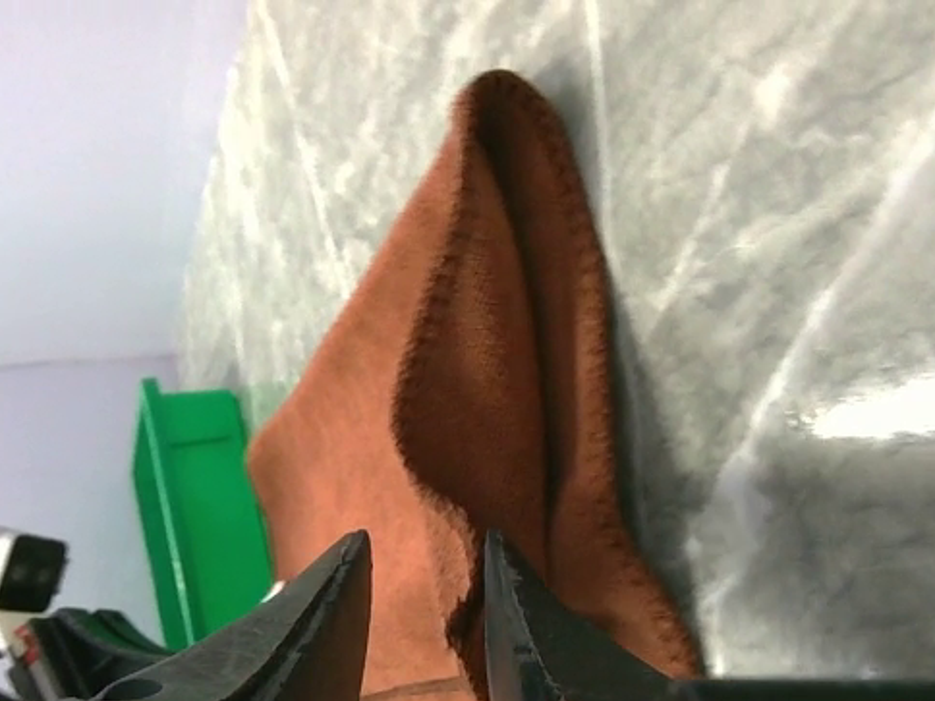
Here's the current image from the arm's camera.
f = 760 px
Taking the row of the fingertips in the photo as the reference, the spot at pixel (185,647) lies below it.
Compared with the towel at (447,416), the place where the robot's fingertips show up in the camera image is lower.
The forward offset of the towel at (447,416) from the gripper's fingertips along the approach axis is 3.3 cm.
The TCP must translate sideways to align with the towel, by 0.4 cm to the right.
